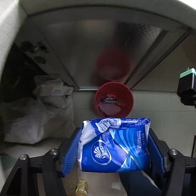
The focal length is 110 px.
- the surface at (25, 150) / the red bin @ (114, 98) distance: 61.6 cm
- the pale plastic bag @ (37, 112) farther than the blue tissue pack @ (115, 145) by: 30.9 cm
- range to the surface at (60, 51): 31.5 cm
- direct distance the blue tissue pack @ (115, 145)–the pale plastic bag @ (37, 112): 40.5 cm
- sensor-to-surface at (28, 71) distance: 41.6 cm
- which farther the surface at (161, 133) vs the surface at (25, 150): the surface at (161, 133)
- the red bin @ (114, 98) camera range: 76.0 cm
